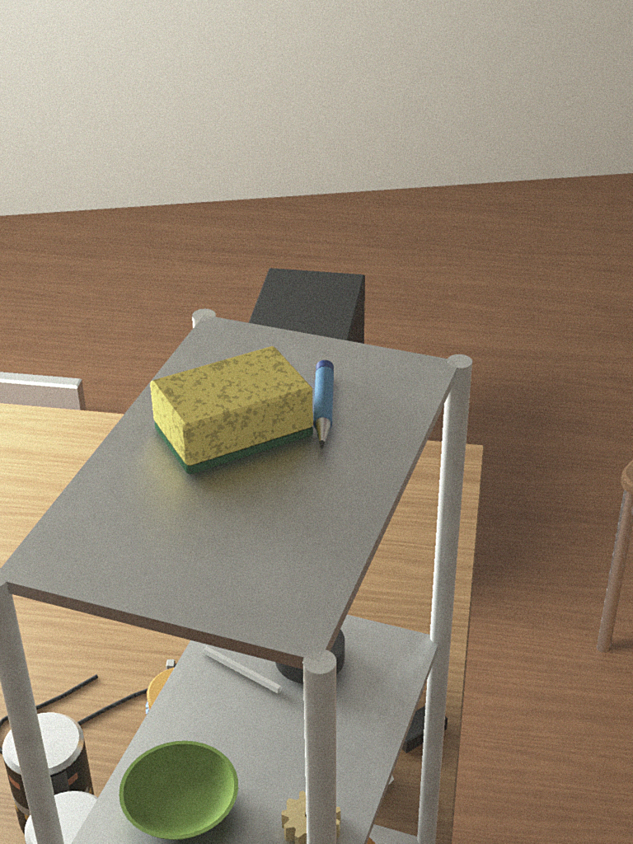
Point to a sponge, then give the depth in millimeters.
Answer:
[232, 409], 761 millimeters

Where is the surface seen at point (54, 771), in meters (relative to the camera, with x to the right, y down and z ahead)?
(-0.235, 0.313, 1.134)

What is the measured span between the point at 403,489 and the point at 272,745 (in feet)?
0.913

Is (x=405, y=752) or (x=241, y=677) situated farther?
(x=405, y=752)

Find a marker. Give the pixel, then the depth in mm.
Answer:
(323,400), 812 mm

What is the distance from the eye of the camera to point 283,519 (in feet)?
2.415

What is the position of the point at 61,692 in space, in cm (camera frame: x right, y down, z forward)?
(-27.2, 28.9, 134.9)

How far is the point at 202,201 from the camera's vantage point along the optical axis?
171.72 inches

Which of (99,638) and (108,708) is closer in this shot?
(108,708)

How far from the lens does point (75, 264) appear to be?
401.7 centimetres

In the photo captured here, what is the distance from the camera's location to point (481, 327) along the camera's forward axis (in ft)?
12.107

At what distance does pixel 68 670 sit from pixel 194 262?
275.9 cm

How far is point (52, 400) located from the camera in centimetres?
313.2

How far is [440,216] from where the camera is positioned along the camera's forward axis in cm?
426.1

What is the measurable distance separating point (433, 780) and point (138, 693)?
14.45 inches

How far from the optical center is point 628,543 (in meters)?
2.475

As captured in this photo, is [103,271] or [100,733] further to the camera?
[103,271]

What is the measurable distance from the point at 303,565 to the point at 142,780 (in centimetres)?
29.2

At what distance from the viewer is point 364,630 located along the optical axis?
1.036m
